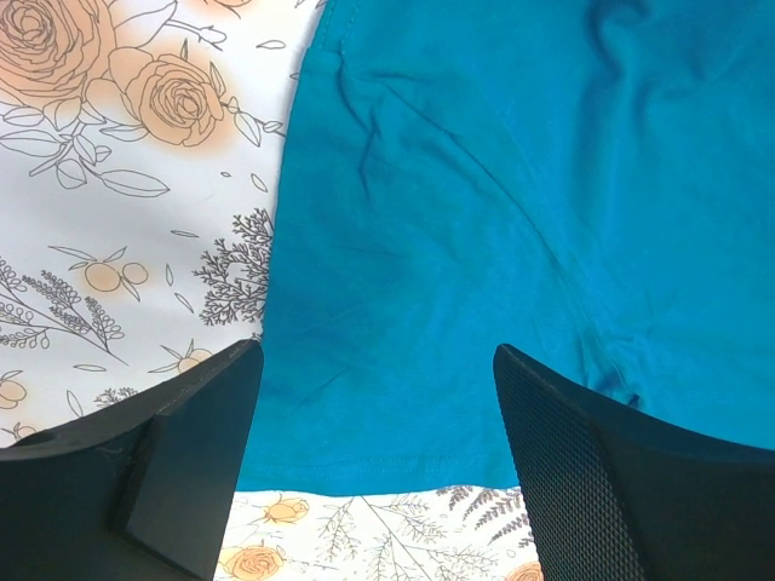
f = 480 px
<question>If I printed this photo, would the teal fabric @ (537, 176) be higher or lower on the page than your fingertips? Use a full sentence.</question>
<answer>In the photo, the teal fabric @ (537, 176) appears higher than the fingertips.</answer>
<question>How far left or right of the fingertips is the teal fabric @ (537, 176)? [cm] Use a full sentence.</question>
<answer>Relative to the jaws, the side-to-side position of the teal fabric @ (537, 176) is 6.1 centimeters to the right.</answer>
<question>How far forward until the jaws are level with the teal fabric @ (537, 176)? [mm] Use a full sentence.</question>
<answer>Measured along the approach axis, the fingertips are short of the teal fabric @ (537, 176) by 69 millimeters.</answer>
